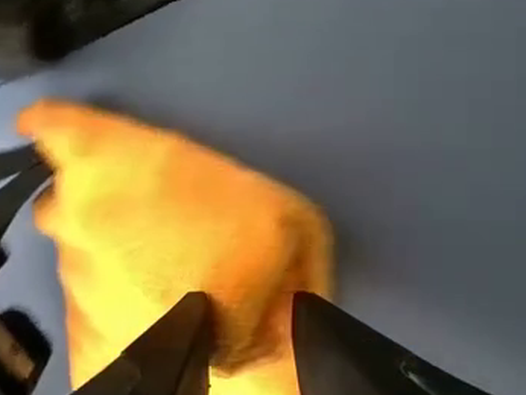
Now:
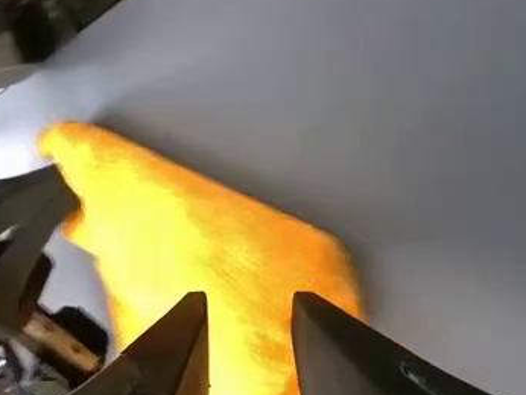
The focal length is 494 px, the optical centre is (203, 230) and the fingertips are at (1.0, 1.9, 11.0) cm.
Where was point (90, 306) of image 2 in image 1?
[40, 305]
